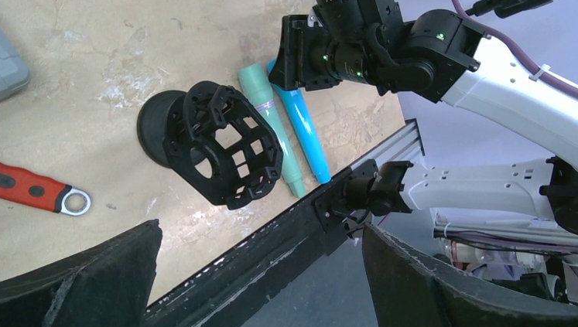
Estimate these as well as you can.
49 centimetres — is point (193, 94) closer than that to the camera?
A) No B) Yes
B
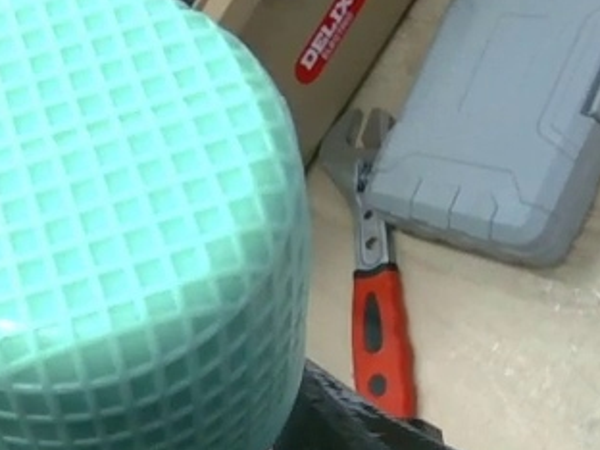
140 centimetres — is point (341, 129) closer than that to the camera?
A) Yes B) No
A
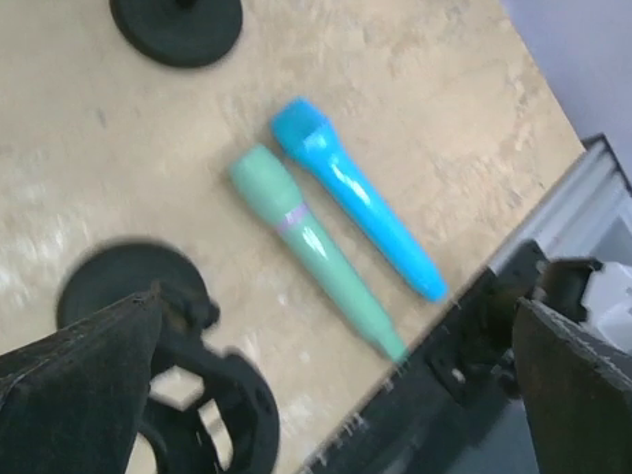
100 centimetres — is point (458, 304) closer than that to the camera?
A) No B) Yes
B
